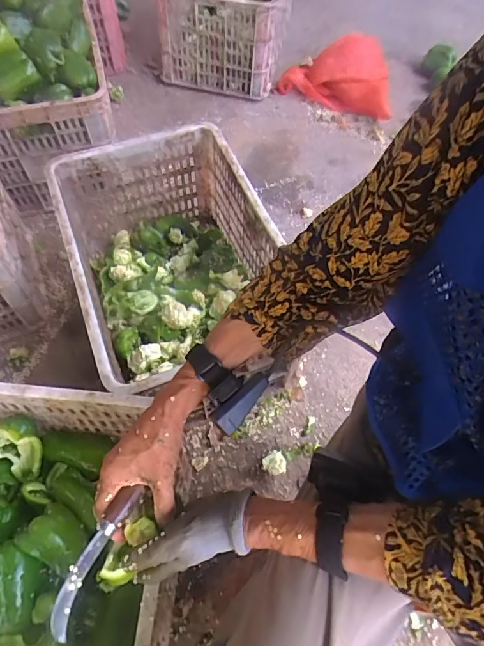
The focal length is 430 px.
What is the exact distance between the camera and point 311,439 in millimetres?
907

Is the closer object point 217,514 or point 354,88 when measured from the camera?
point 217,514

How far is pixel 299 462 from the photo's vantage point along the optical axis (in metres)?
0.877

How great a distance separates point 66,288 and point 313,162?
87.7cm

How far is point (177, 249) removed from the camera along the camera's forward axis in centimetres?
107.1

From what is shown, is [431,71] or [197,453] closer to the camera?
[197,453]

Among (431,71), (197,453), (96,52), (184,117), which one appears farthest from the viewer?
(431,71)

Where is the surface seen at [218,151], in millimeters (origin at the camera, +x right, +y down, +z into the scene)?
(-55, -396, 1002)

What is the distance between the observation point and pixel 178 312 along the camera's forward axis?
0.805 metres

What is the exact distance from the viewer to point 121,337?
823 millimetres

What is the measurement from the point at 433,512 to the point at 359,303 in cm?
20.6

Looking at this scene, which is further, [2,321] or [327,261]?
[2,321]

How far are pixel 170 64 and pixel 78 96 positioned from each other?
2.649 ft

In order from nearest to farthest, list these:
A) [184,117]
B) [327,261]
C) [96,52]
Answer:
[327,261] → [96,52] → [184,117]

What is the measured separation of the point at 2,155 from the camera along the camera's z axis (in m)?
1.032

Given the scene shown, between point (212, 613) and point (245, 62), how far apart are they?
1552 mm

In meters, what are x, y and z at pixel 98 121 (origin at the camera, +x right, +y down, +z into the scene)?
(-0.358, -0.499, 1.074)

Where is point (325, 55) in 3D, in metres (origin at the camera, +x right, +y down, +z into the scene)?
(0.310, -0.986, 1.596)

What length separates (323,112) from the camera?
5.052ft

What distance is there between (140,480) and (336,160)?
1300 millimetres

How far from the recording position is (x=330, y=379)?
3.157ft

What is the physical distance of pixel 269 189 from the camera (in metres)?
1.302

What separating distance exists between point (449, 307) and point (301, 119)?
4.423 ft
